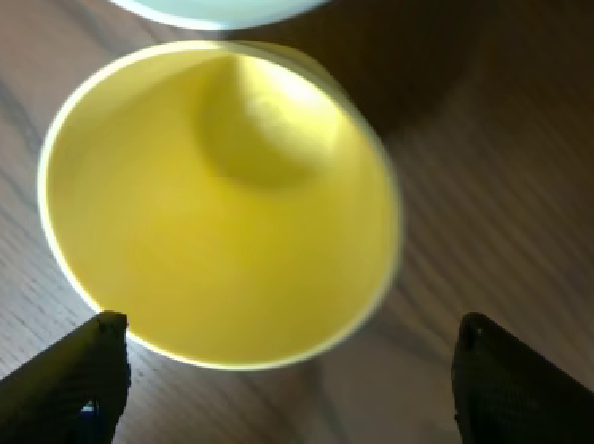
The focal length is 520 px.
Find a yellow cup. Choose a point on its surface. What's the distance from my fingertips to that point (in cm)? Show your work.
Where the fingertips would meet: pixel (276, 341), depth ≈ 9.5 cm
Yellow cup: pixel (220, 207), depth ≈ 17.5 cm
Forward = object depth − fingertip depth = 17.5 − 9.5 = 8.0 cm
Right of the fingertips ≈ -2.0 cm
Down from the fingertips ≈ -1.7 cm
Straight-line distance = √(forward² + right² + down²) = √(8.0² + (-2.0)² + (-1.7)²) = 8.4 cm
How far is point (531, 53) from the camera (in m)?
0.17
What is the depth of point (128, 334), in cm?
12.0
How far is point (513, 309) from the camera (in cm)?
20.2
